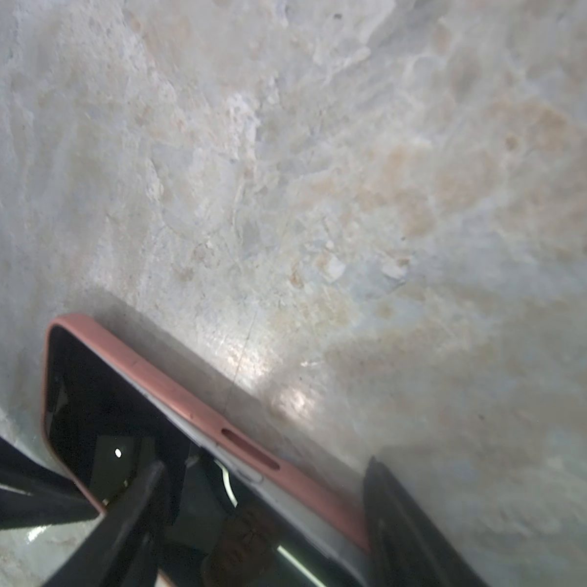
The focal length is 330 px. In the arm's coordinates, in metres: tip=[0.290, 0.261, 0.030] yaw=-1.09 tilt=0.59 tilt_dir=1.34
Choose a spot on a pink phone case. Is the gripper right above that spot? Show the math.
Pink phone case: pixel (343, 516)
Spot straight below the gripper: (262, 480)
Gap right in the picture ~ 0.021 m
Gap up in the picture ~ -0.009 m
Picture right, in the arm's axes = (cos(yaw), sin(yaw)) = (cos(-1.09), sin(-1.09)) = (0.462, -0.887)
Picture up, in the arm's axes = (-sin(yaw), cos(yaw)) = (0.887, 0.462)
Move = gap right * picture right + gap up * picture up = 0.021 * (0.462, -0.887) + (-0.009) * (0.887, 0.462) = (0.002, -0.023) m
Target = tip + move = (0.290, 0.261) + (0.002, -0.023) = (0.292, 0.238) m
Length of the move = sqrt(0.002**2 + (-0.023)**2) = 0.023 m
Lined up (within 0.02 m)? 0.023 >= 0.02, so no
